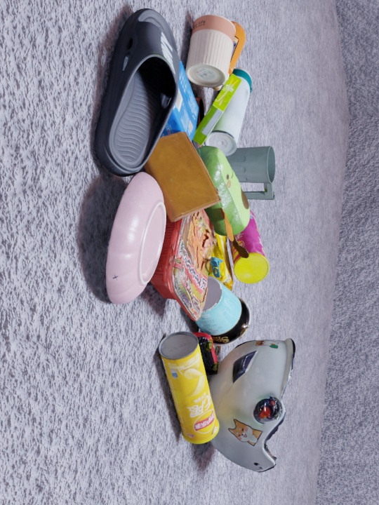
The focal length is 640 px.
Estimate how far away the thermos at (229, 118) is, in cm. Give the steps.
Edges: (249, 74), (219, 149)
Real size across the view ≈ 17.1 cm
Apparent size = √((249 - 219)² + (149 - 74)²) = 81 px
Depth = focal length · real size / apparent size = 640 · 17.1 / 81 = 135.1 cm
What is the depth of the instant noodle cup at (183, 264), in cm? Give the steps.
Edges: (203, 209), (185, 312)
Real size across the view ≈ 17.3 cm
Apparent size = √((203 - 185)² + (312 - 209)²) = 105 px
Depth = focal length · real size / apparent size = 640 · 17.3 / 105 = 105.4 cm
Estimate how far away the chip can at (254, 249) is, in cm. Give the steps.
Edges: (252, 212), (248, 283)
Real size across the view ≈ 15.0 cm
Apparent size = √((252 - 248)² + (283 - 212)²) = 71 px
Depth = focal length · real size / apparent size = 640 · 15.0 / 71 = 135.2 cm
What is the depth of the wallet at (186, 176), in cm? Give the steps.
Edges: (160, 137), (195, 211)
Real size across the view ≈ 12.8 cm
Apparent size = √((195 - 160)² + (211 - 137)²) = 82 px
Depth = focal length · real size / apparent size = 640 · 12.8 / 82 = 99.9 cm
